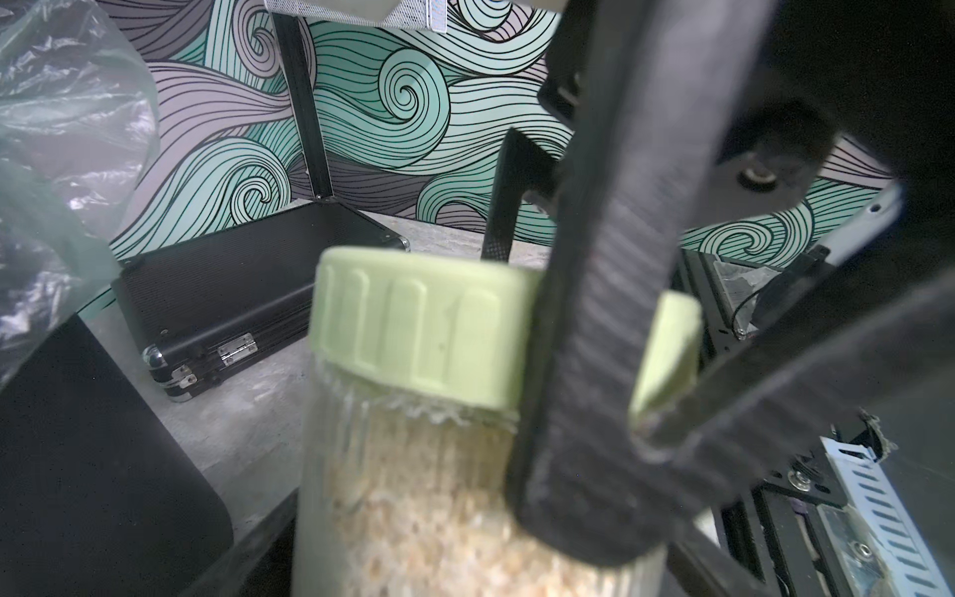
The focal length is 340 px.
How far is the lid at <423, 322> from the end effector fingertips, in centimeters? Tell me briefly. The lid at <423, 322> sits 7 cm from the gripper's fingertips.
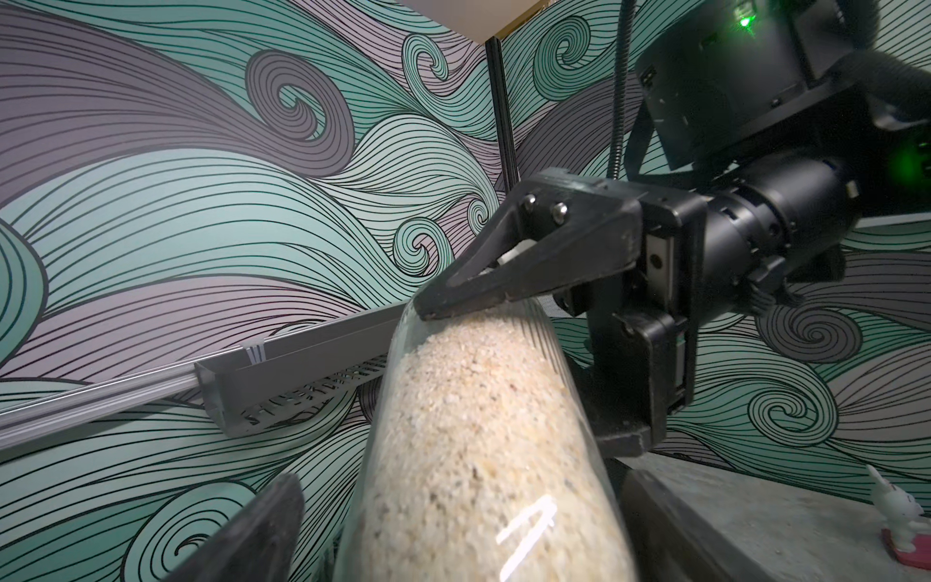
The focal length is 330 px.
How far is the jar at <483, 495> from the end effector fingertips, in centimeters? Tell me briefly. The jar at <483, 495> sits 3 cm from the gripper's fingertips.
